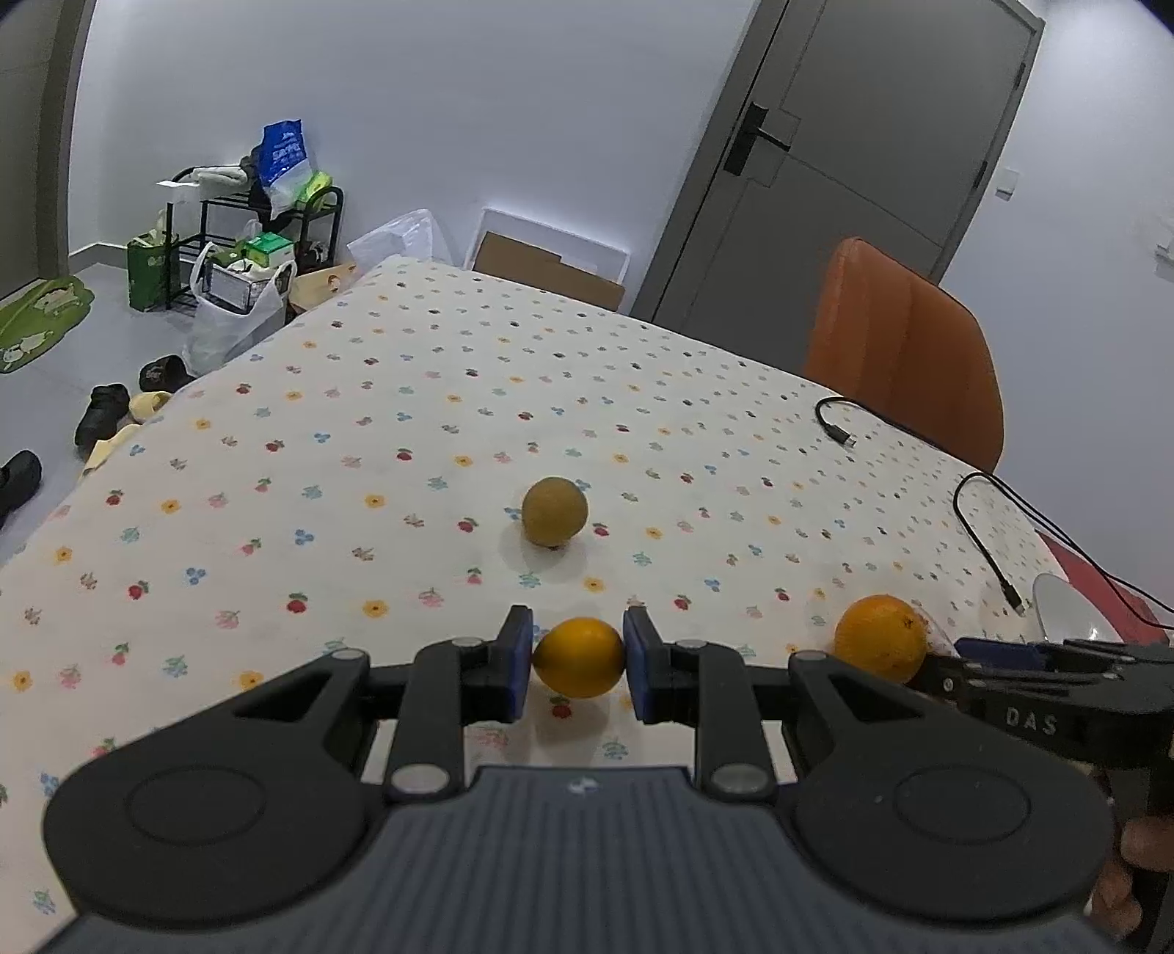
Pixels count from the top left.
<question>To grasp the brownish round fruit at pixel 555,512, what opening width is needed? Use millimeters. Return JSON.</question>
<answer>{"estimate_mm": 28}</answer>
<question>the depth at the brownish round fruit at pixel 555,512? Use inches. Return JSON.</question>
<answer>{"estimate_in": 7.9}</answer>
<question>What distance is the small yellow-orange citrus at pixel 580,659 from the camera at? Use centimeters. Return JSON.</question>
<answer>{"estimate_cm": 13.0}</answer>
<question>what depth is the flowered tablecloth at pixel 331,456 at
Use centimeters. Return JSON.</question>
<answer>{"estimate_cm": 20.8}</answer>
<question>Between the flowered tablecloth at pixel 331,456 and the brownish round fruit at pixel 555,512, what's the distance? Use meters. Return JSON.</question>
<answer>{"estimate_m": 0.096}</answer>
